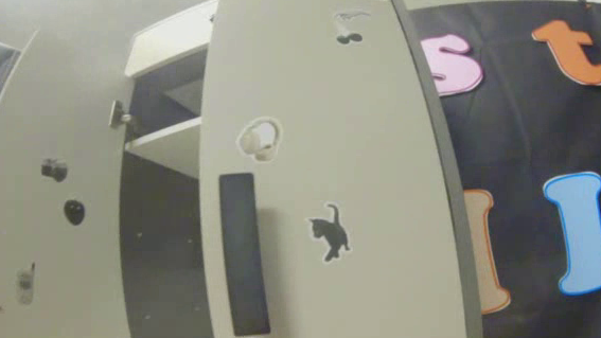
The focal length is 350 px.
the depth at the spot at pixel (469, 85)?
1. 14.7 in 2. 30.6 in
2
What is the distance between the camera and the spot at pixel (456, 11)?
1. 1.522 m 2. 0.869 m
2
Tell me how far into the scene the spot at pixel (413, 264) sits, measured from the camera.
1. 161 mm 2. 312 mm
2
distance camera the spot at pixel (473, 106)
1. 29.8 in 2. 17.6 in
1
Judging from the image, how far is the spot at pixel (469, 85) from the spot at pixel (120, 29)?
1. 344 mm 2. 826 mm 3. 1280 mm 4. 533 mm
2
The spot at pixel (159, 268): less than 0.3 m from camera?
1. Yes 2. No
2
